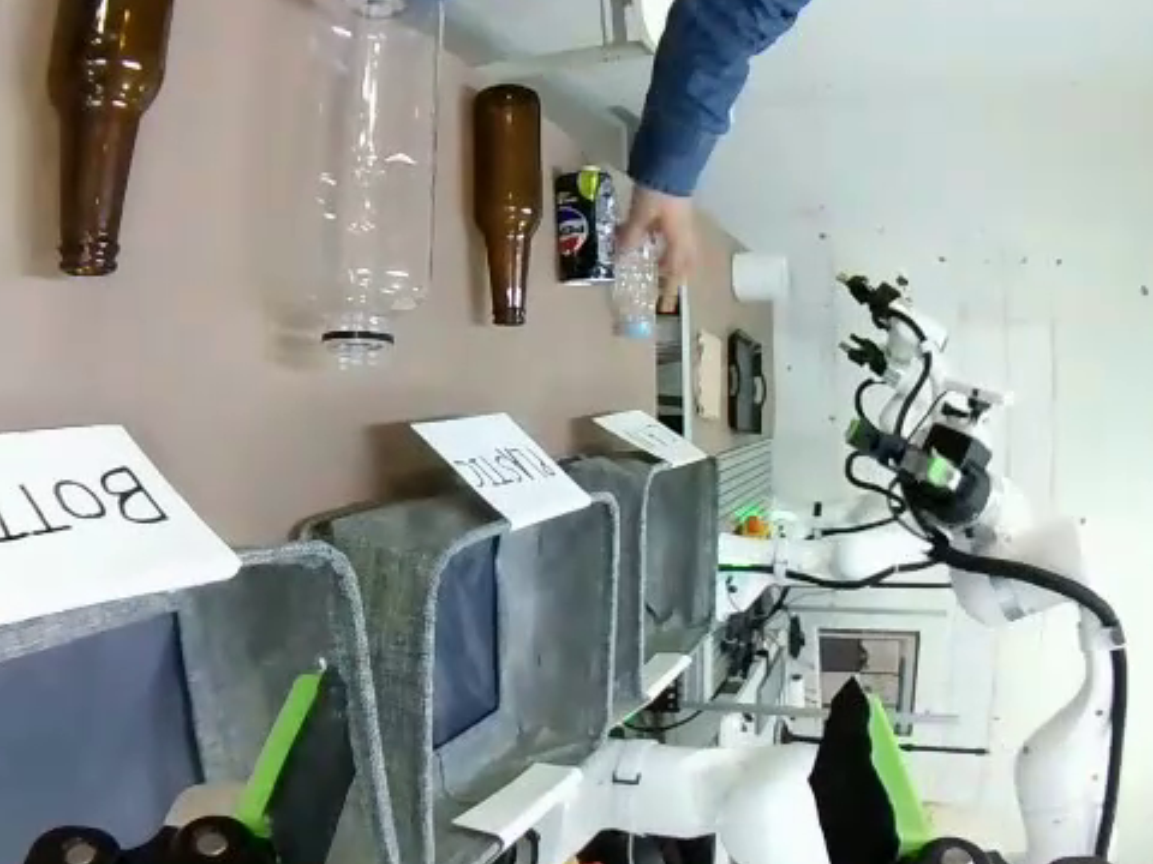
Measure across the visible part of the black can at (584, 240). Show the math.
True span ≈ 11.5 cm
Opposite edges: (584, 166), (584, 284)
Span in the image = 284 - 166 = 118 px
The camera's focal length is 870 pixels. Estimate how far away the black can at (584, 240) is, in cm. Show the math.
Distance = focal length * true span / span in the image = 870 * 11.5 / 118 = 84.8 cm
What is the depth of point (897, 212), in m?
3.422
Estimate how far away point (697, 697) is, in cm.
215.3
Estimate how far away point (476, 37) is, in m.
2.081
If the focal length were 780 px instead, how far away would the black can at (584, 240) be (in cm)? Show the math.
Distance = focal length * true span / span in the image = 780 * 11.5 / 118 = 76.0 cm
